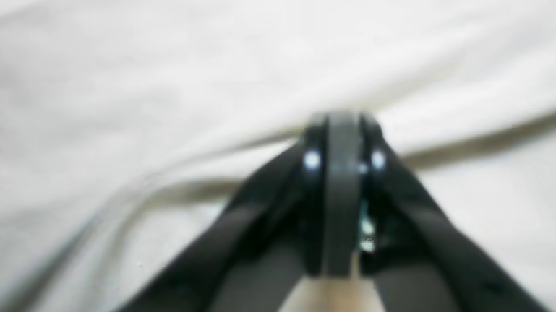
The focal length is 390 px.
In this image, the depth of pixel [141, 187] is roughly 0.18 meters.
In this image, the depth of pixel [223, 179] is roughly 0.17 meters.
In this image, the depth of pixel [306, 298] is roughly 0.16 meters.
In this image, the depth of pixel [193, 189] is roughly 0.17 meters.
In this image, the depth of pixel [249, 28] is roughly 0.18 meters.
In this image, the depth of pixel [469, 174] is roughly 0.16 meters.
